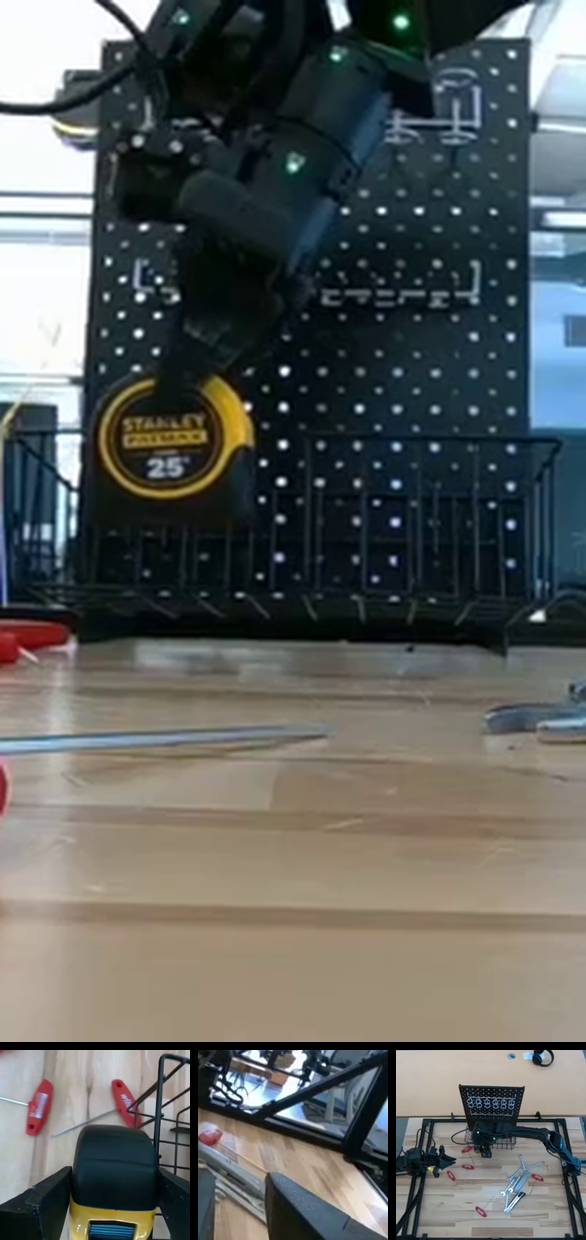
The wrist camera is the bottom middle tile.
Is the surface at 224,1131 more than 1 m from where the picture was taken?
no
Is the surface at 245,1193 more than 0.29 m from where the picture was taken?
yes
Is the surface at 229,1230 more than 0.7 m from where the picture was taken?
no
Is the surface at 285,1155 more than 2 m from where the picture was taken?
no
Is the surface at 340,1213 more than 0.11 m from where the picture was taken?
no
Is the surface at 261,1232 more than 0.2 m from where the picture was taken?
yes
